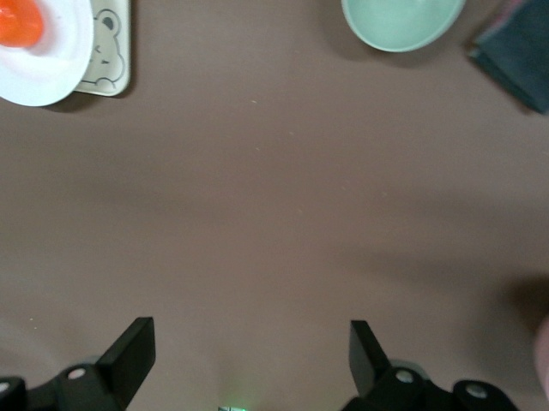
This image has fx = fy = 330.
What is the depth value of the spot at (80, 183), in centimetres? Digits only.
53.2
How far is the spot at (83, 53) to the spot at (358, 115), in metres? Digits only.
0.394
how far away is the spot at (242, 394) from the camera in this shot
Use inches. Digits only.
23.8
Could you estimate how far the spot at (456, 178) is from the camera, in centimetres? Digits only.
42.9
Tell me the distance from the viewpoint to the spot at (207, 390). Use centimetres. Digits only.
62.0
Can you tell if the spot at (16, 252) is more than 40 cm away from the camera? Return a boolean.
true
